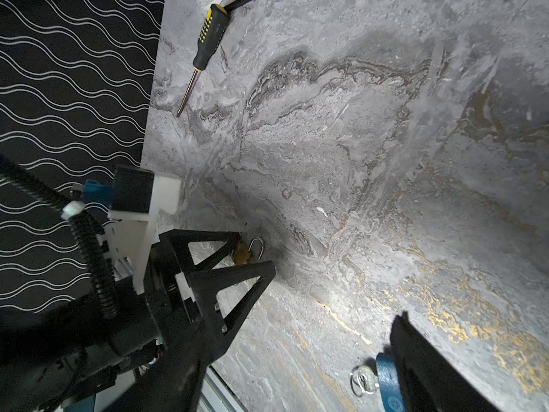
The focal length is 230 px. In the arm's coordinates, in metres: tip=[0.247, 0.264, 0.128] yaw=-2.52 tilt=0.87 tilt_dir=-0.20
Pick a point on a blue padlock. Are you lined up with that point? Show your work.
Blue padlock: pixel (386, 378)
Spot straight below the gripper: (388, 282)
Error right in the picture ≈ 0.000 m
Error up in the picture ≈ -0.062 m
Picture right, in the arm's axes = (cos(yaw), sin(yaw)) = (cos(-2.52), sin(-2.52)) = (-0.813, -0.582)
Picture up, in the arm's axes = (-sin(yaw), cos(yaw)) = (0.582, -0.813)
Move = error right × picture right + error up × picture up = 0.000 × (-0.813, -0.582) + (-0.062) × (0.582, -0.813) = (-0.036, 0.050) m
New position = tip + move = (0.247, 0.264) + (-0.036, 0.050) = (0.211, 0.314) m
Distance to move = √((-0.036)² + 0.050²) = 0.062 m
Lined up (within 0.02 m)? 0.062 ≥ 0.02, so no
